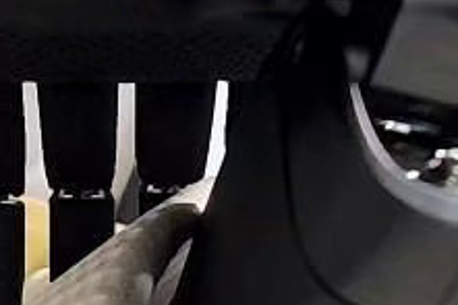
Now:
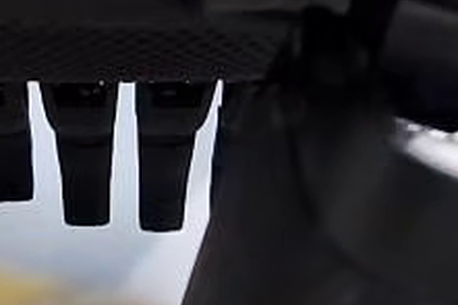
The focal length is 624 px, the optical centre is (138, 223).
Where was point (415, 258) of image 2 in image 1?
on the gripper
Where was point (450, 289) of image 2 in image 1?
on the gripper
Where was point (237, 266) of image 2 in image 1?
on the gripper
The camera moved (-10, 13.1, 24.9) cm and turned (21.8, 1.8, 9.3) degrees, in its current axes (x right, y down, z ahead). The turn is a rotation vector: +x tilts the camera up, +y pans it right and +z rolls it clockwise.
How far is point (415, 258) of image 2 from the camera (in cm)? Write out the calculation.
Match in image 1: it moves with the camera, so can't triangulate
Depth by eye ≈ 5.2 cm
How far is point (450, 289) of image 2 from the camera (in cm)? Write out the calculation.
Match in image 1: it moves with the camera, so can't triangulate
Depth by eye ≈ 5.3 cm
